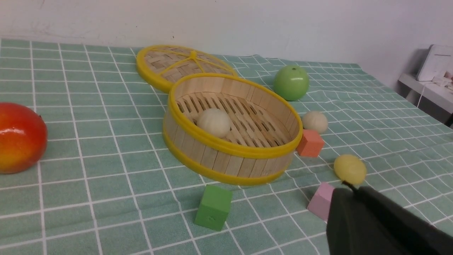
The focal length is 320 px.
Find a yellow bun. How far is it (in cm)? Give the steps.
Position in the image: (350, 169)
Endpoints: (334, 162), (365, 176)
Size in the image = √((365 − 334)² + (176 − 162)²) = 34 px
Real size ≈ 5.3 cm
Distance = focal length × real size / size in the image = 320 × 5.3 / 34 = 49.9 cm
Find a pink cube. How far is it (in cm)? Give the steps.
Position in the image: (320, 202)
Endpoints: (316, 215), (333, 187)
Size in the image = √((333 − 316)² + (215 − 187)²) = 33 px
Real size ≈ 4.6 cm
Distance = focal length × real size / size in the image = 320 × 4.6 / 33 = 44.6 cm
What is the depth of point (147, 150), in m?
0.46
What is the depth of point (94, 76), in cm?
57.8
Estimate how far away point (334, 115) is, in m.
0.74
